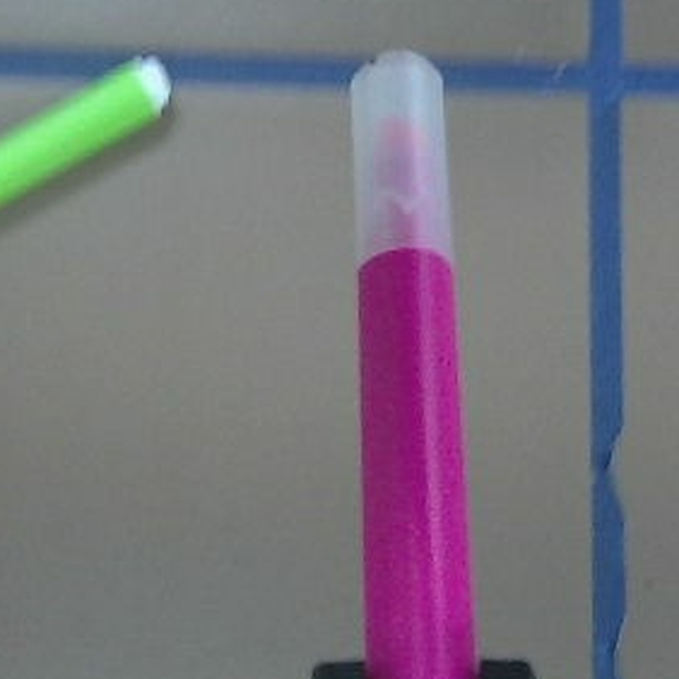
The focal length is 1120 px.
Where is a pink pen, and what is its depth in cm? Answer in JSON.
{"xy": [422, 668], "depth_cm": 14.5}
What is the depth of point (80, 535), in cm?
31.8
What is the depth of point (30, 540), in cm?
31.7
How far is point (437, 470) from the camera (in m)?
0.158
